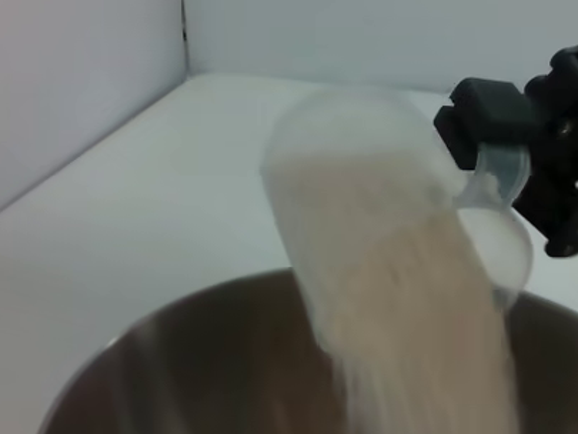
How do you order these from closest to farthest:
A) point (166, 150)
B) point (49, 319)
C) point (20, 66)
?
1. point (49, 319)
2. point (20, 66)
3. point (166, 150)

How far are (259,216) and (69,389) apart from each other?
12.49 inches

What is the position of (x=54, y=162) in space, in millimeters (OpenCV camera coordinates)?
(-182, -43, 675)

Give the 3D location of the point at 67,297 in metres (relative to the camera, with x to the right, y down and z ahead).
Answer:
(-0.134, 0.049, 0.521)

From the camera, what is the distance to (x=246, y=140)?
72.8cm

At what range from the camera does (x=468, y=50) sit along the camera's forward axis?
30.77 inches

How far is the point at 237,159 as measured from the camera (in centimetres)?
69.6

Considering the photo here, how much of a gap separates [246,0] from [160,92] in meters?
0.117

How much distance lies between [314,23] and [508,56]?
0.177m

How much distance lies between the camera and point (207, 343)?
0.364 m

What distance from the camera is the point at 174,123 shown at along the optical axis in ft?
2.502

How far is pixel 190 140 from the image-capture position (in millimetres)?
730

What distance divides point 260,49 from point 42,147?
10.57 inches

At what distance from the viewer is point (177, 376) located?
1.162 feet

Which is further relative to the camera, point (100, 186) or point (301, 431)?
point (100, 186)

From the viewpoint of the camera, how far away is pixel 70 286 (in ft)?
1.745

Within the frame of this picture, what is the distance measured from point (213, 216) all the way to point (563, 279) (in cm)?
23.5

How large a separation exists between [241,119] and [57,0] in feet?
0.630

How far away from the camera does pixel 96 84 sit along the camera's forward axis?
715mm

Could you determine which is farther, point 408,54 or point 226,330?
point 408,54

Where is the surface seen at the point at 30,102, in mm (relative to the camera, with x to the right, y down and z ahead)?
(-188, -84, 635)

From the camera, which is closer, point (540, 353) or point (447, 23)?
point (540, 353)

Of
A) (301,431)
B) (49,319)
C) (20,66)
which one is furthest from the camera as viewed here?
(20,66)
